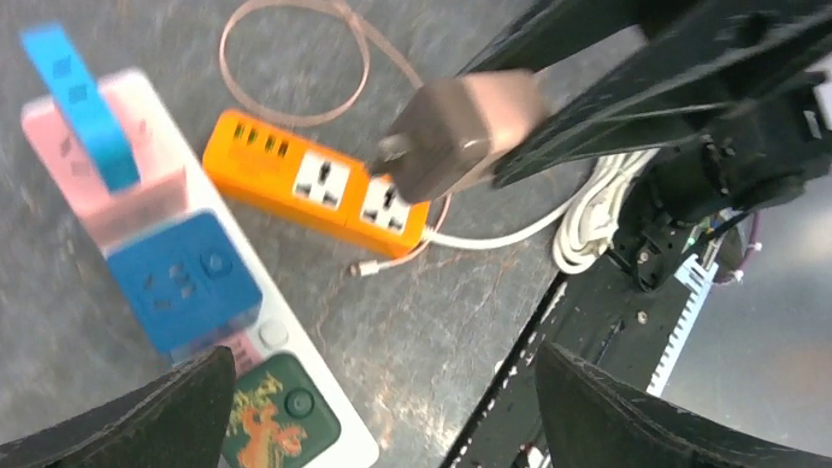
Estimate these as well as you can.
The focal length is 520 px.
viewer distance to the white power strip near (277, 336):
32.7 cm.
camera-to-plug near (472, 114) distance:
15.2 cm.
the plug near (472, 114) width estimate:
3.2 cm.
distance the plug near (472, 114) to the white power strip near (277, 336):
21.4 cm.
